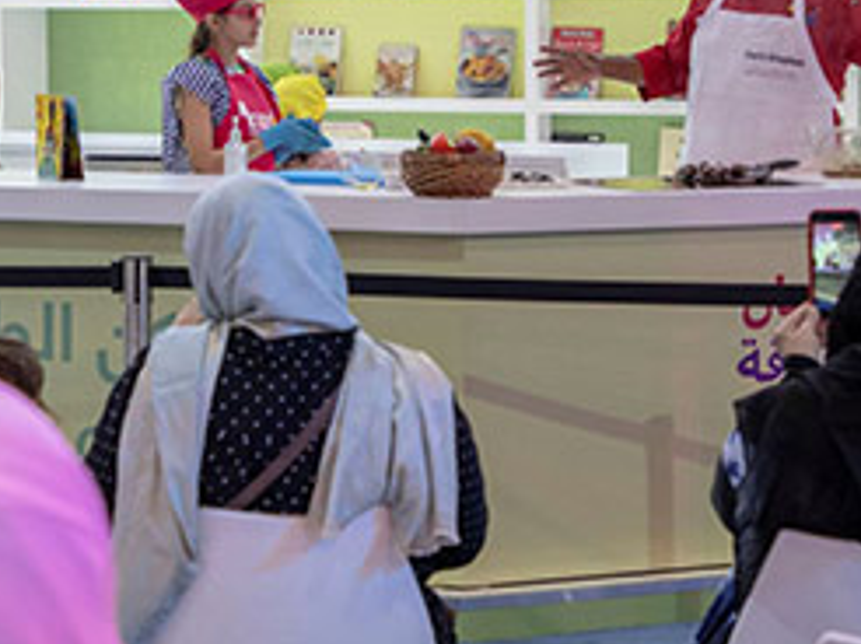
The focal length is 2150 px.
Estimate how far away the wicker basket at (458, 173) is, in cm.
420.7
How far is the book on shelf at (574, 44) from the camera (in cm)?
716.8
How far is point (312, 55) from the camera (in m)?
7.406
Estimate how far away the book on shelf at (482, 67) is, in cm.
723.4
